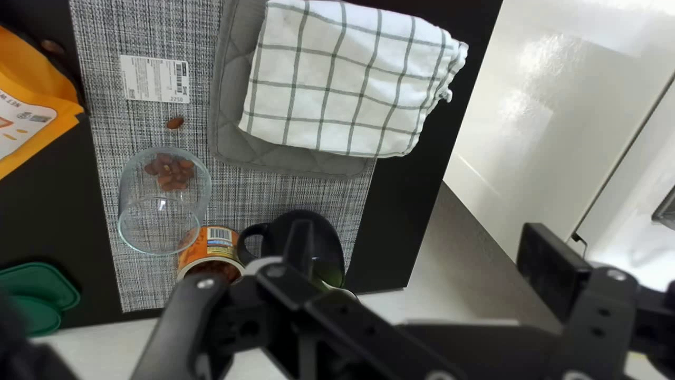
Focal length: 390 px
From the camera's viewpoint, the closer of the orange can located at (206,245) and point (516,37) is the orange can located at (206,245).
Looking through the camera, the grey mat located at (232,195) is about 19.4 inches away.
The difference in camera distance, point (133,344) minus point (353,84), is 5.3 inches.
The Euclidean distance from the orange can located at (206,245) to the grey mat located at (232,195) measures 2.7 inches.
